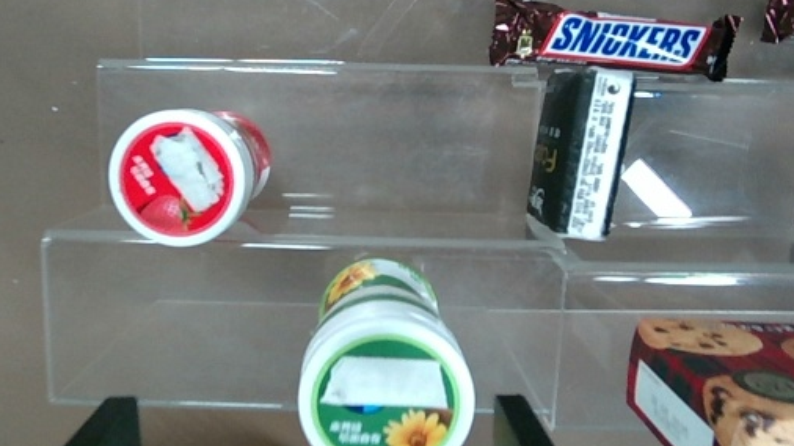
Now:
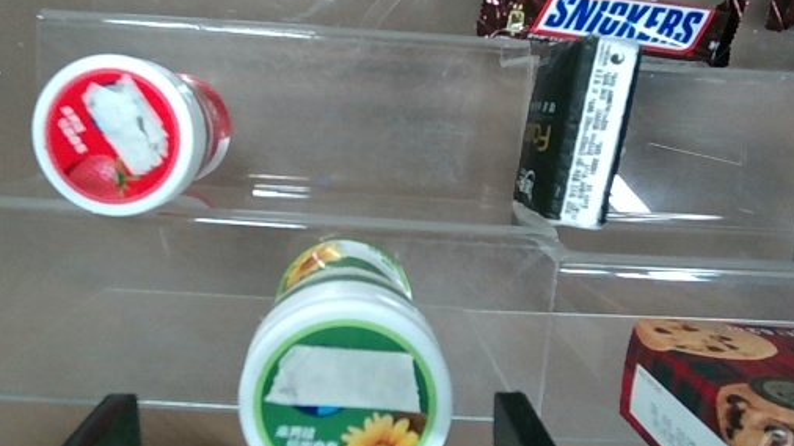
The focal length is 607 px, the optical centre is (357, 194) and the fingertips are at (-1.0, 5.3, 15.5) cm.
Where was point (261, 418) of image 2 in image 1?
[317, 416]
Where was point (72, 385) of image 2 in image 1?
[145, 390]
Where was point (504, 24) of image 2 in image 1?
[514, 48]
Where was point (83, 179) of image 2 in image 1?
[153, 217]
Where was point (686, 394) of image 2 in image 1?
[679, 386]
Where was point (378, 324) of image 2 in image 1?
[410, 337]
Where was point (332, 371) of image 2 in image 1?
[374, 377]
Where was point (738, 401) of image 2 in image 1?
[720, 391]
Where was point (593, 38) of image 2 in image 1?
[593, 69]
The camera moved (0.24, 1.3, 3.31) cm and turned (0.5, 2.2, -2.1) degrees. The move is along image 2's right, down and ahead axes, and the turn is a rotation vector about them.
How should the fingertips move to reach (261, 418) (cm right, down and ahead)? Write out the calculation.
In image 1: (317, 416)
Lens distortion: small
Corrected for the turn = (317, 416) rotated by (-0.5, -2.2, 2.1) degrees = (285, 421)
Disparity in x = 285 − 261 = 24 px
Pixels from centre = 285 − 357 = -72 px
Depth = (focal length × move right − pixels from centre × move ahead) ÷ disparity = (607 × 0.24 − (-72) × 3.31) ÷ 24 = (145.68 − (-238.32)) ÷ 24 = 384 ÷ 24 = 16.0 cm
Right of the camera = (x − centre x) × depth ÷ focal length = (261 − 357) × 16.0 ÷ 607 = -2.5 cm
Down from the camera = (y − centre y) × depth ÷ focal length = (418 − 194) × 16.0 ÷ 607 = 5.9 cm
From the fingertips = (right, down, depth) − fingertips = (-2.5, 5.9, 16.0) − (-1.0, 5.3, 15.5) = (-1.5, 0.6, 0.5) cm
Would closing now pinch that exact spot? yes
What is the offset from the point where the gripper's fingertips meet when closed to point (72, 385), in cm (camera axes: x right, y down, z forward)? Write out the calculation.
In image 1: (145, 390)
Lens distortion: small
Corrected for the turn = (145, 390) rotated by (-0.5, -2.2, 2.1) degrees = (111, 390)
Disparity in x = 111 − 72 = 39 px
Pixels from centre = 111 − 357 = -246 px
Depth = (focal length × move right − pixels from centre × move ahead) ÷ disparity = (607 × 0.24 − (-246) × 3.31) ÷ 39 = (145.68 − (-814.26)) ÷ 39 = 959.94 ÷ 39 = 24.6 cm
Right of the camera = (x − centre x) × depth ÷ focal length = (72 − 357) × 24.6 ÷ 607 = -11.6 cm
Down from the camera = (y − centre y) × depth ÷ focal length = (385 − 194) × 24.6 ÷ 607 = 7.7 cm
From the fingertips = (right, down, depth) − fingertips = (-11.6, 7.7, 24.6) − (-1.0, 5.3, 15.5) = (-10.6, 2.4, 9.1) cm
Would closing now pinch that exact spot? no
